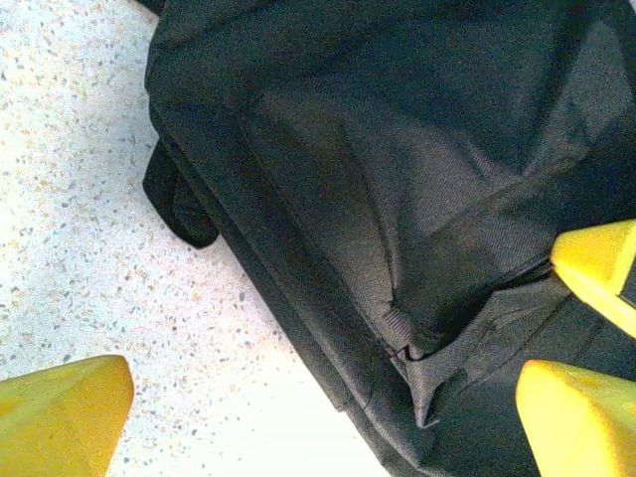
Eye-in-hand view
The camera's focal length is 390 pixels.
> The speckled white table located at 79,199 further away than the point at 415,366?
yes
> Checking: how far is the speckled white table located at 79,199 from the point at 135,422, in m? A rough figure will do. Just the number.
0.13
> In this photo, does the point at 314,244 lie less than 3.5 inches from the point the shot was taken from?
no
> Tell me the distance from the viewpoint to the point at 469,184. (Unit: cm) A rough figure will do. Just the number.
18
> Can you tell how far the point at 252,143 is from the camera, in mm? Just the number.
173
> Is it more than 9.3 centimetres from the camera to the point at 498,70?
yes
